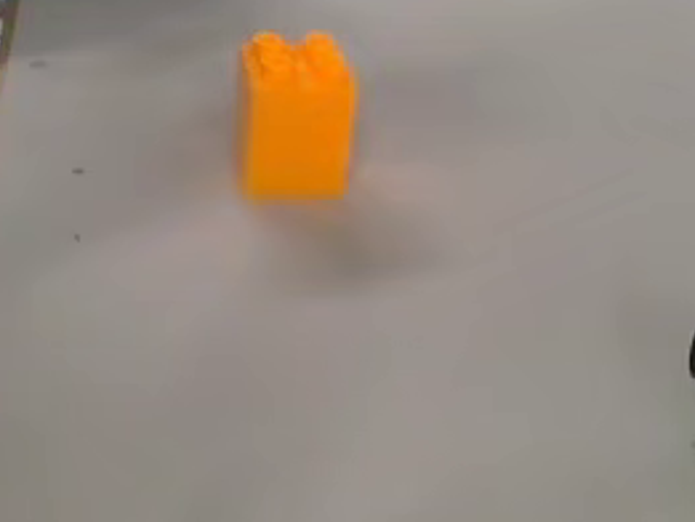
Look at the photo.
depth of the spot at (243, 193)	317mm
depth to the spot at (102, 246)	286mm
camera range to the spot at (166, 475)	222mm
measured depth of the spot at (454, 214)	322mm
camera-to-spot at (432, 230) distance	313mm
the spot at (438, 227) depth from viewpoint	315mm
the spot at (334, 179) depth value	317mm
